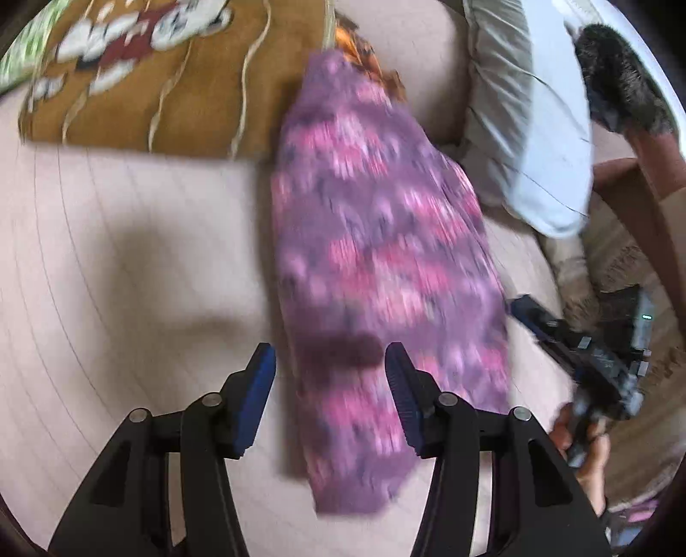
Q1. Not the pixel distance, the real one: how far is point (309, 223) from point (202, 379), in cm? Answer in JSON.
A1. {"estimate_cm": 10.9}

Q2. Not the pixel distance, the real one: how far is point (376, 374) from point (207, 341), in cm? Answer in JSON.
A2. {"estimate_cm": 9.6}

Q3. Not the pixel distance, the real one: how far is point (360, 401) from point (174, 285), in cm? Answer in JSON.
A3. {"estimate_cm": 12.4}

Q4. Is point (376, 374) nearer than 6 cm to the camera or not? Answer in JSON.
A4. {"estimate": false}

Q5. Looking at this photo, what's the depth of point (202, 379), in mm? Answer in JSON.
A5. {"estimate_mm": 130}

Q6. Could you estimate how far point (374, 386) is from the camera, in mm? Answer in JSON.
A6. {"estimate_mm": 125}

